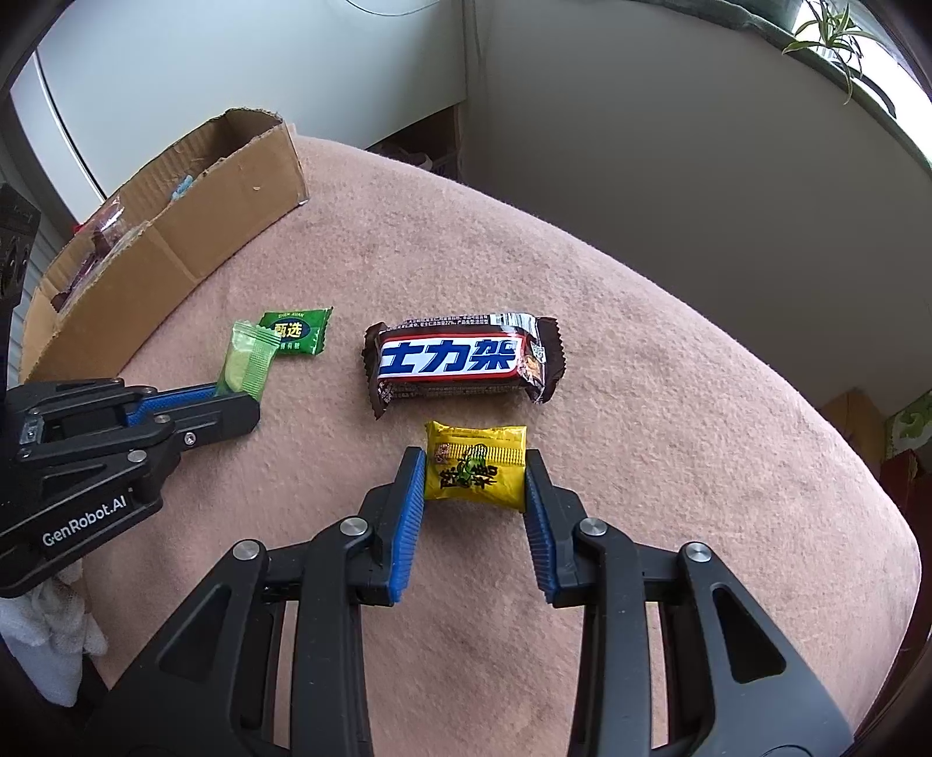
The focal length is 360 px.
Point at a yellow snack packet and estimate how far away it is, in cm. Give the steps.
Position in the image: (470, 463)
Opposite edges: (427, 463), (524, 469)
Span in the image = sqrt((524 - 427)^2 + (469 - 463)^2) = 97 px
Physical span: about 3.1 cm
Distance = focal length * physical span / span in the image = 360 * 3.1 / 97 = 11.5 cm
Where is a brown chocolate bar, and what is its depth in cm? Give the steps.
Position in the image: (493, 353)
Opposite edges: (459, 315), (466, 393)
Span in the image = sqrt((466 - 459)^2 + (393 - 315)^2) = 78 px
Physical span: about 3.0 cm
Distance = focal length * physical span / span in the image = 360 * 3.0 / 78 = 13.8 cm
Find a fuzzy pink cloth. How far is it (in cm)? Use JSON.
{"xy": [677, 437], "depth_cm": 13.1}
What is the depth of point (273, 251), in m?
0.189
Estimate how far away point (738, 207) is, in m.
0.395
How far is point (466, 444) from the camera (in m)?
0.112
